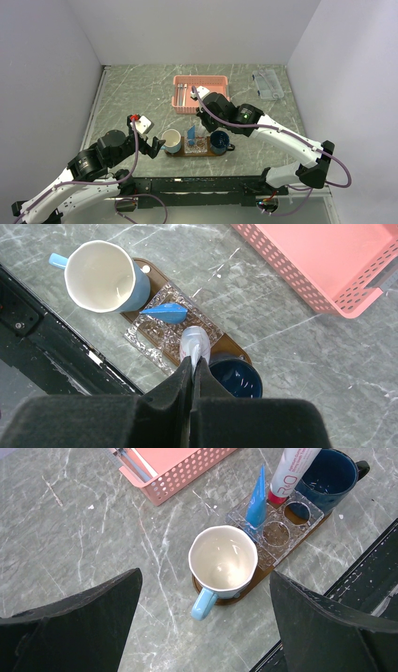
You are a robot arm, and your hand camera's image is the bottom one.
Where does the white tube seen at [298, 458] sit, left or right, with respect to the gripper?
right
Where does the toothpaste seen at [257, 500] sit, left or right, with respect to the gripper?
right
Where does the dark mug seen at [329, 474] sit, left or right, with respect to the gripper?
right
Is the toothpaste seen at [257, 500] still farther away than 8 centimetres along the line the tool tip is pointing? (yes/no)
yes
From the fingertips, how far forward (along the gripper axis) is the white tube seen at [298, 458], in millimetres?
around 151 millimetres
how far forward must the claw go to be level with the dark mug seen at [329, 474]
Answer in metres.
around 0.259 metres
